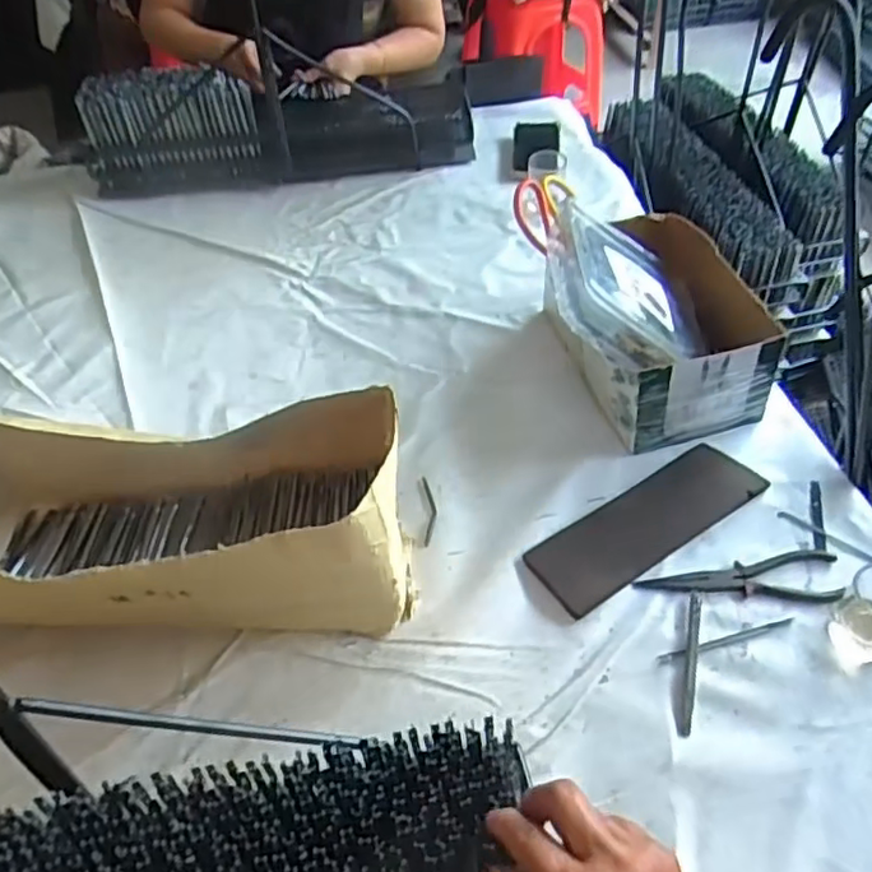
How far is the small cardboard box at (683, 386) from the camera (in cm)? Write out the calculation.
Edge pixels: (613, 222), (731, 429)
Physical size ≈ 28.3 cm
Size in pixels = √((731 - 613)² + (429 - 222)²) = 238 px
Focal length ≈ 750 px
Depth = focal length · physical size / size in pixels = 750 · 28.3 / 238 = 89.2 cm
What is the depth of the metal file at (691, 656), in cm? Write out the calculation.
Edge pixels: (697, 593), (683, 738)
Physical size ≈ 12.7 cm
Size in pixels = √((697 - 683)² + (738 - 593)²) = 146 px
Depth = focal length · physical size / size in pixels = 750 · 12.7 / 146 = 65.2 cm
